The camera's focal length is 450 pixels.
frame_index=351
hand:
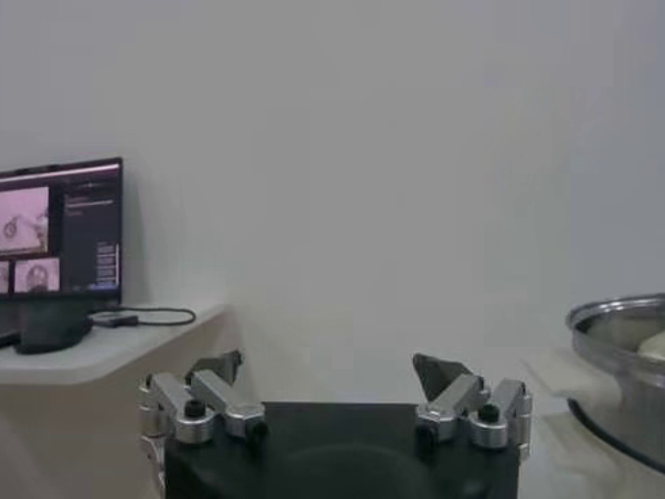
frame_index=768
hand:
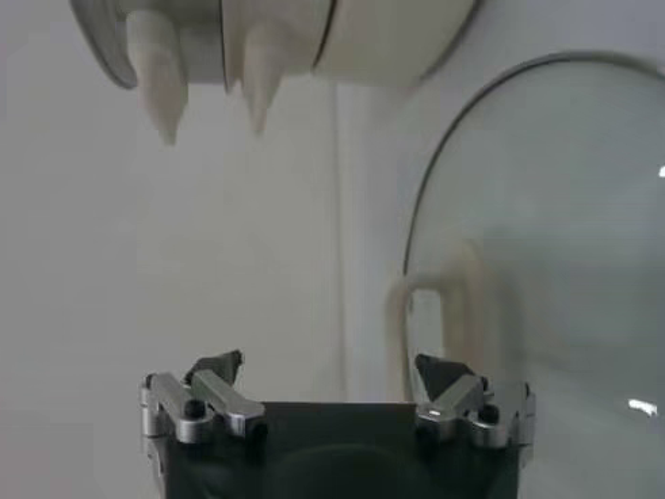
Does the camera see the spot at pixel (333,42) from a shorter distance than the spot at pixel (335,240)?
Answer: yes
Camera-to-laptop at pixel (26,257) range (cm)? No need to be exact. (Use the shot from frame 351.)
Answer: 76 centimeters
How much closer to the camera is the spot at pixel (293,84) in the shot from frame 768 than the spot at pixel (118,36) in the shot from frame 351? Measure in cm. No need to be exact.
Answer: 19 centimeters
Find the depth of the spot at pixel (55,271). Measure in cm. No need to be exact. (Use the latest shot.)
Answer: 54 centimeters
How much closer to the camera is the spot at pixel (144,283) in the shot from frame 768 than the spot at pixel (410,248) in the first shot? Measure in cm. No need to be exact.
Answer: 14 centimeters
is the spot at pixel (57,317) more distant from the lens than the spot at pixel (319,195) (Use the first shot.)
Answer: no
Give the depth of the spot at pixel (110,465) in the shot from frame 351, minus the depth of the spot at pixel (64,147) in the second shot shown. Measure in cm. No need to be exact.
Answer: 26 centimeters
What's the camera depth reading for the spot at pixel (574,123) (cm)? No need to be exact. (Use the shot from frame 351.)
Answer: 65 centimeters
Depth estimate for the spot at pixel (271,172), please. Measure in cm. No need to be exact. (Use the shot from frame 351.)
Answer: 73 centimeters
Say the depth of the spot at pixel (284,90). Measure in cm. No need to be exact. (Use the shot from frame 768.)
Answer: 59 centimeters
